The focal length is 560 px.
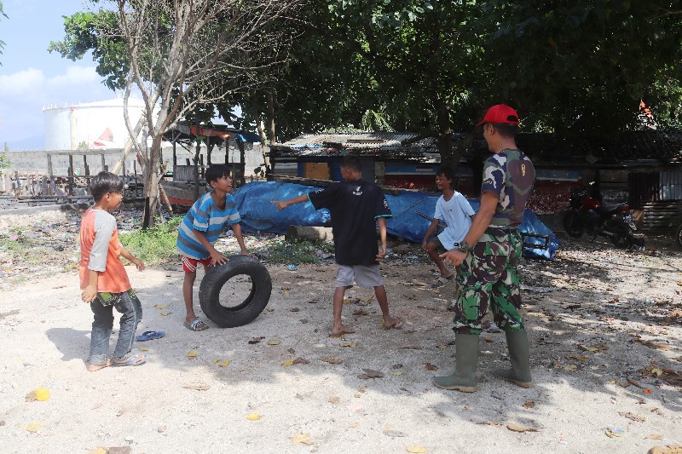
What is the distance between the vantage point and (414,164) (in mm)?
18391

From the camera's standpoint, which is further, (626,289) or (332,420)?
(626,289)

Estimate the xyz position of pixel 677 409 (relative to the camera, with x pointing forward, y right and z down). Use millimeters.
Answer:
(3820, 2294, 1244)

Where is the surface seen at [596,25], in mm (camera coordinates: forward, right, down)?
(6391, 2913, -2295)

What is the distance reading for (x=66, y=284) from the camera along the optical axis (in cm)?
798

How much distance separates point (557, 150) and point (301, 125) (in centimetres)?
1035

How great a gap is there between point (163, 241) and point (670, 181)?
1326 centimetres

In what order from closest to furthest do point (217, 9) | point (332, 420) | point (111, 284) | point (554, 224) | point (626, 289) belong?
point (332, 420)
point (111, 284)
point (626, 289)
point (217, 9)
point (554, 224)

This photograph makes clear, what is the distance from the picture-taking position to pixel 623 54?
7.46m

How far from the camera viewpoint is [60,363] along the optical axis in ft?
15.5

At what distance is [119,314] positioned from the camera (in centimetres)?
617

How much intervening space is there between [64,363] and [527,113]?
11.8 metres

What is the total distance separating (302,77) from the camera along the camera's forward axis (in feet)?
61.7

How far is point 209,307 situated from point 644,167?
45.7ft

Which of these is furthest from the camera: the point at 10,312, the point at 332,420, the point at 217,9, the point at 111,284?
the point at 217,9

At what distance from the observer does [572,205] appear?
13.8m

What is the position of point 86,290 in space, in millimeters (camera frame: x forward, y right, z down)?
(4273, -1941, 481)

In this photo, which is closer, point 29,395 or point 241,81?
point 29,395

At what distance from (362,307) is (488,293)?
2696 millimetres

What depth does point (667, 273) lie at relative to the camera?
942cm

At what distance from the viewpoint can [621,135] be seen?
15859mm

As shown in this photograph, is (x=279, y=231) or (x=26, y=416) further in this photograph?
(x=279, y=231)

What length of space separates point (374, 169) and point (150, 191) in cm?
811
